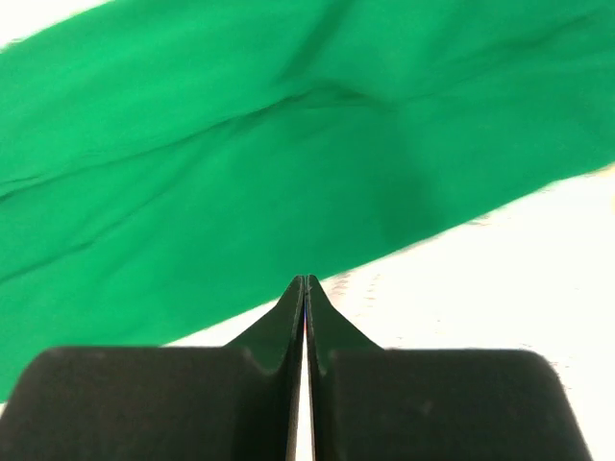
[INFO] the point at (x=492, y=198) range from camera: 231mm
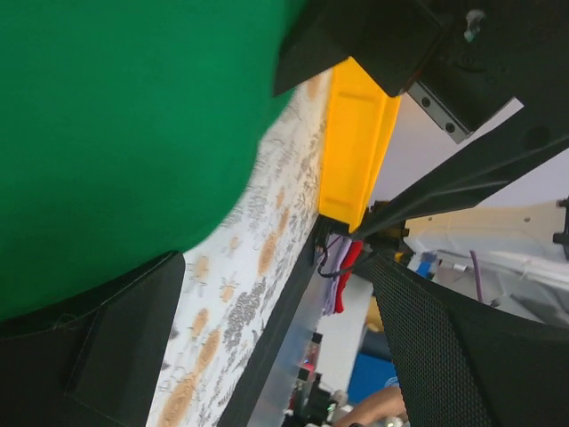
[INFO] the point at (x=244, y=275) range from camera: 284mm
